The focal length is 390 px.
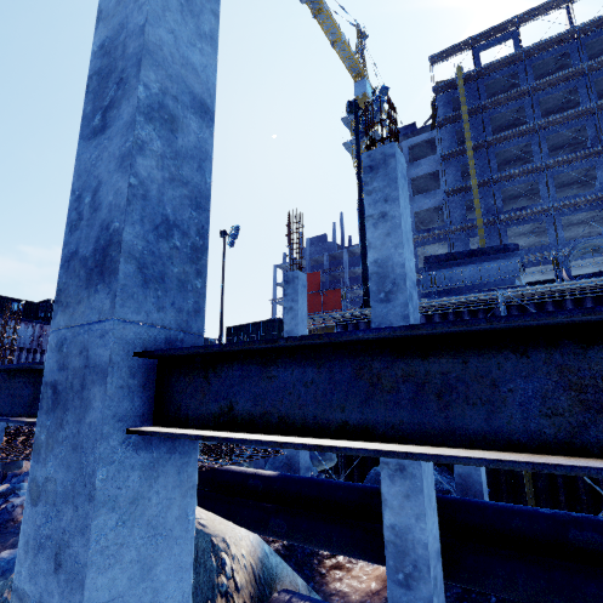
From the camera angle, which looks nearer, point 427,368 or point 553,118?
point 427,368

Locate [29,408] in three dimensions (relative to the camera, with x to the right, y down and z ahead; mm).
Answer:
(-1888, 743, 2535)

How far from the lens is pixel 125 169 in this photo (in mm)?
1984

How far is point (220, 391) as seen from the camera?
1697mm

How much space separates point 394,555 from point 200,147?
19.2 feet

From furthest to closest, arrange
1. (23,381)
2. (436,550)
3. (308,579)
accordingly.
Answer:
1. (308,579)
2. (436,550)
3. (23,381)

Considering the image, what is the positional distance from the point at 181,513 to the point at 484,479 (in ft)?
32.7

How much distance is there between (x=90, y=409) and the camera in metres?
1.72

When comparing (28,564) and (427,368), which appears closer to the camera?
(427,368)

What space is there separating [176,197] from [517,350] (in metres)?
1.87

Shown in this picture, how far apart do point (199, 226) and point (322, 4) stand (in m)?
62.6

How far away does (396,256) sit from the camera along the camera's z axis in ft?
21.3

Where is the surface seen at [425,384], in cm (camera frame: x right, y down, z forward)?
(39, 26, 127)

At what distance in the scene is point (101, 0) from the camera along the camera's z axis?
2618mm

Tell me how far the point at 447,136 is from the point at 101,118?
45897 millimetres

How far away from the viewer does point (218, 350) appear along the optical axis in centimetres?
158

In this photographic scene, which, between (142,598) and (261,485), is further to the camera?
(261,485)

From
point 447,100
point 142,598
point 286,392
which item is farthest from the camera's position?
point 447,100

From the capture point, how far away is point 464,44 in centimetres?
4198

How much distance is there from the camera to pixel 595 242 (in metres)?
13.8

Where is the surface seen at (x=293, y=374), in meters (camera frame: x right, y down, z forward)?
(-0.04, 0.29, 1.53)

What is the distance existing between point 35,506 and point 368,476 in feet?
43.6

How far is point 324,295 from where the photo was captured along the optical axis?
71196 mm
